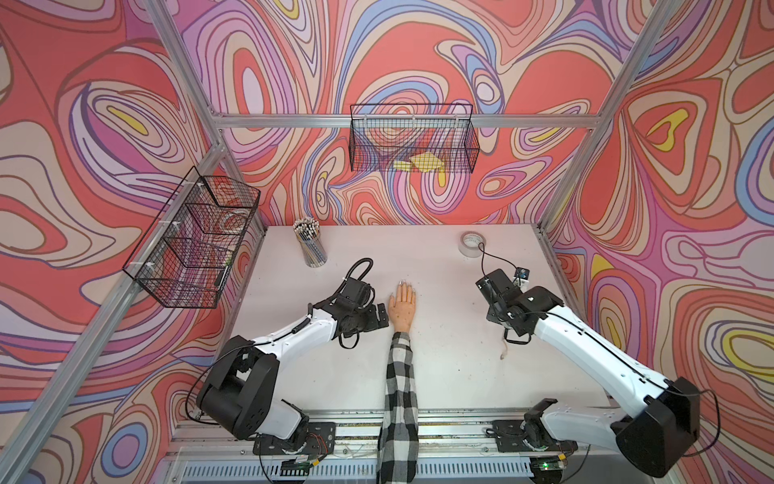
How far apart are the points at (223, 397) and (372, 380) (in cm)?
46.9
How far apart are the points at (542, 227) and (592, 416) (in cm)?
87.7
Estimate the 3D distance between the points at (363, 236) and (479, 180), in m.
0.51
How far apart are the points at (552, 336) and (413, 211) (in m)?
0.80
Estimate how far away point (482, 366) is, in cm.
88.0
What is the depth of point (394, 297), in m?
1.01
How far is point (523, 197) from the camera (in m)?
1.18
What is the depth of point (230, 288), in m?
1.04
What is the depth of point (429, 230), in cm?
125.8
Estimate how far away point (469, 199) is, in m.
1.18
